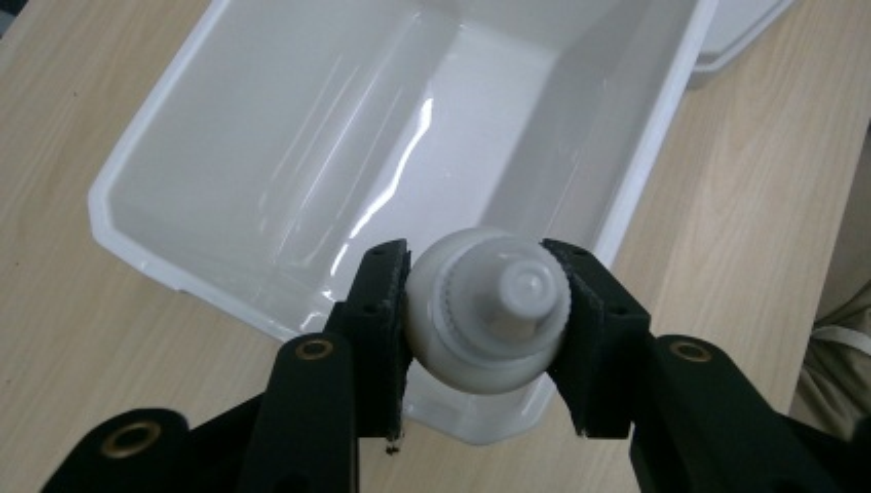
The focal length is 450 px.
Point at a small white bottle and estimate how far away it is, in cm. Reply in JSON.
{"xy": [487, 284], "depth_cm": 7.4}
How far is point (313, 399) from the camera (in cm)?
5.9
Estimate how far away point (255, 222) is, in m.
0.270
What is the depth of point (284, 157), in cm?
27.4
